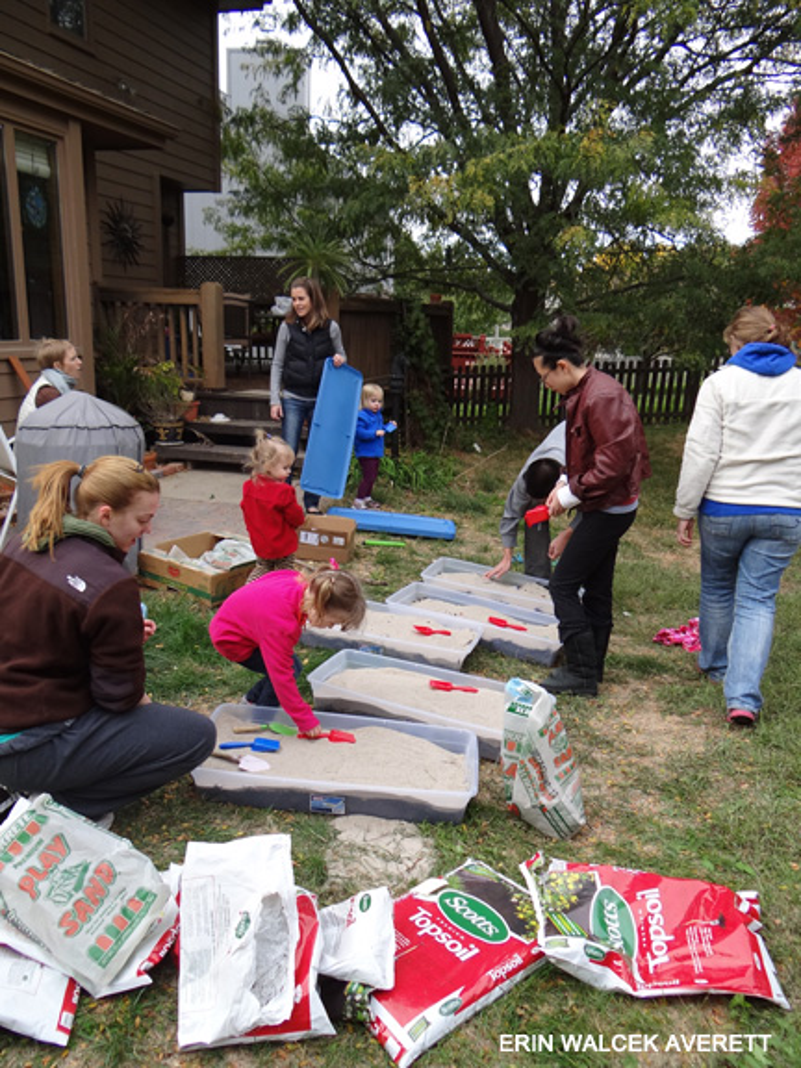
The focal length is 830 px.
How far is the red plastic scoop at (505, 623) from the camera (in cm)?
453.1
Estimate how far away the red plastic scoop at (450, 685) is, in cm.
361.7
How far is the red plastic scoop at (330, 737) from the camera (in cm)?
311.5
